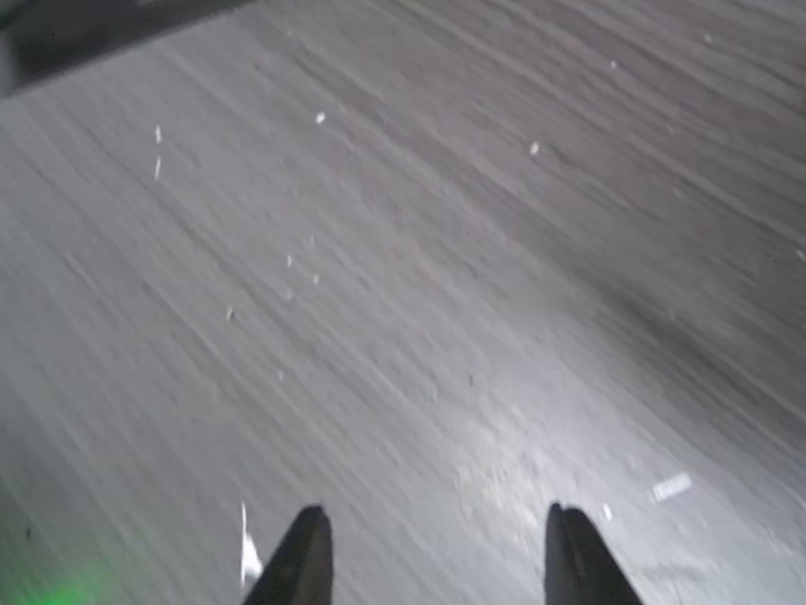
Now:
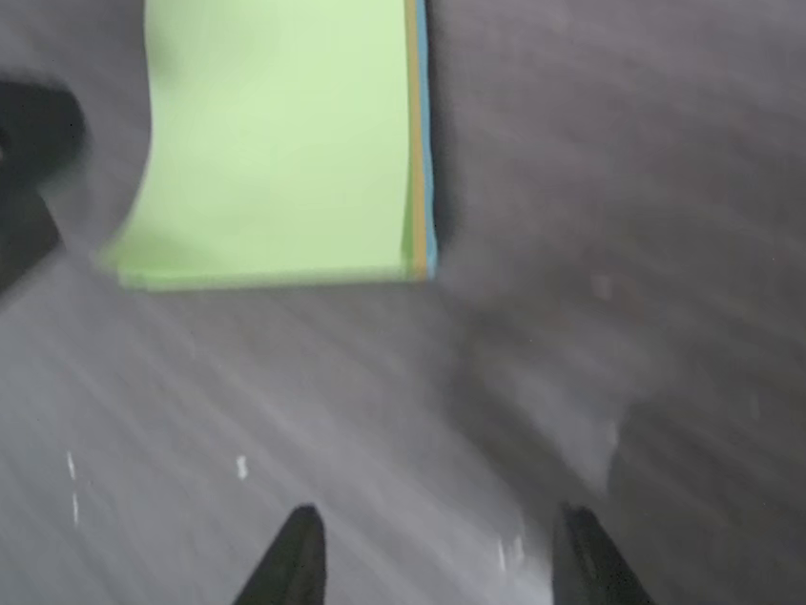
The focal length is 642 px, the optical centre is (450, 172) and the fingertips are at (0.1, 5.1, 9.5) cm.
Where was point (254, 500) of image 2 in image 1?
[326, 139]
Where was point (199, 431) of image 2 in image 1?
[285, 94]
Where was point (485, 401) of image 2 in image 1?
[528, 52]
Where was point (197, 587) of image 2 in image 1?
[267, 212]
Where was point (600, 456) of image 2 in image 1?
[605, 79]
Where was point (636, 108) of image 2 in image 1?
out of view
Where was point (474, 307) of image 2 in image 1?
out of view
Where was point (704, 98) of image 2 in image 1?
out of view
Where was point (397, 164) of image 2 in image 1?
out of view
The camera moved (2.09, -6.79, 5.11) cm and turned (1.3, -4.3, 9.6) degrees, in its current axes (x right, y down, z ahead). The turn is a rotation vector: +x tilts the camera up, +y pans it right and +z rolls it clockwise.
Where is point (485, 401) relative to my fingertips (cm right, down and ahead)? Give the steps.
In image 1: (528, 52)
Lens distortion: small
With the camera's turn undone = (528, 52) rotated by (-1.3, 4.3, -9.6) degrees = (557, 50)
Disparity in y = 50 - 401 = -351 px
Pixels from centre = 50 - 172 = -122 px
Depth = (focal length × move down - pixels from centre × move ahead) / disparity = (642 × (-6.79) - (-122) × 5.11) / (-351) = (-4359.18 - (-623.42)) / (-351) = -3735.76 / (-351) = 10.6 cm
Right of the camera ≈ 0.6 cm
Down from the camera ≈ 3.6 cm
Offset = (right, down, depth) - fingertips = (0.6, 3.6, 10.6) - (0.1, 5.1, 9.5) = (0.5, -1.5, 1.1) cm
If I closed now, would that point be between the fingertips? no
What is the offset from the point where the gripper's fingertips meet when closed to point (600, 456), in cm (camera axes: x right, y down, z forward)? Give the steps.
In image 1: (605, 79)
Lens distortion: small
With the camera's turn undone = (605, 79) rotated by (-1.3, 4.3, -9.6) degrees = (639, 63)
Disparity in y = 63 - 456 = -393 px
Pixels from centre = 63 - 172 = -109 px
Depth = (focal length × move down - pixels from centre × move ahead) / disparity = (642 × (-6.79) - (-109) × 5.11) / (-393) = (-4359.18 - (-556.99)) / (-393) = -3802.19 / (-393) = 9.7 cm
Right of the camera ≈ 2.3 cm
Down from the camera ≈ 4.0 cm
Offset = (right, down, depth) - fingertips = (2.3, 4.0, 9.7) - (0.1, 5.1, 9.5) = (2.2, -1.1, 0.2) cm
If I closed now, would that point be between the fingertips? maybe
